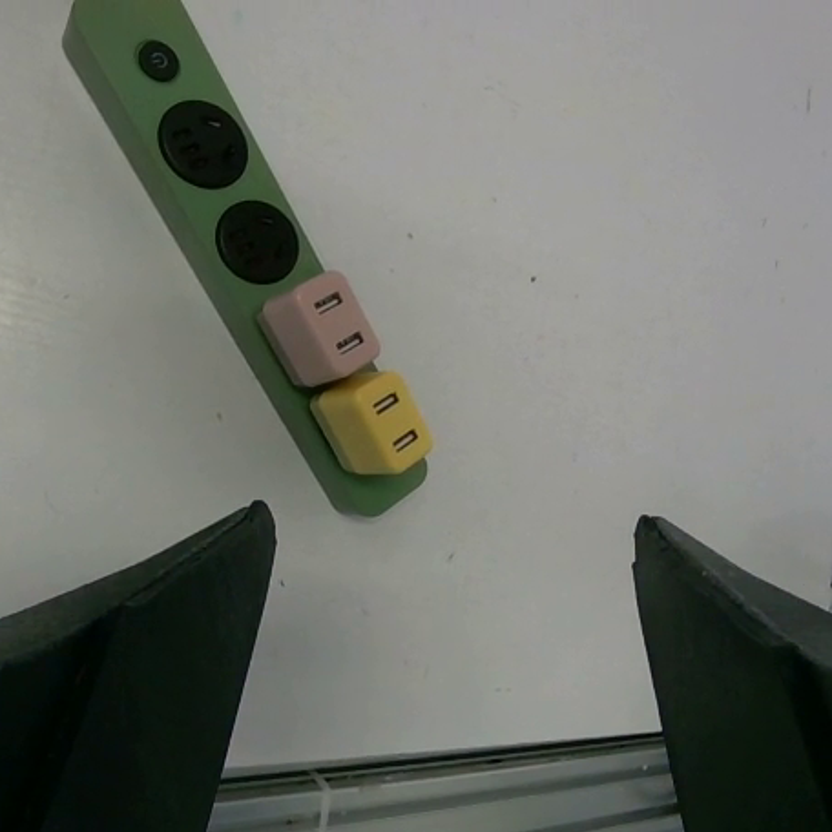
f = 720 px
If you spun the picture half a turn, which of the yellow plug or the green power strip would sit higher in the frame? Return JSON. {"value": "the yellow plug"}
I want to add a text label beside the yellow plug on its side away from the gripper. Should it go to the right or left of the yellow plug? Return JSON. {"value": "left"}
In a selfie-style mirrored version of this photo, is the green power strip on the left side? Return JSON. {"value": "no"}
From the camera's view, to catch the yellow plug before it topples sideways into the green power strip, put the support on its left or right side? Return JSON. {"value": "left"}
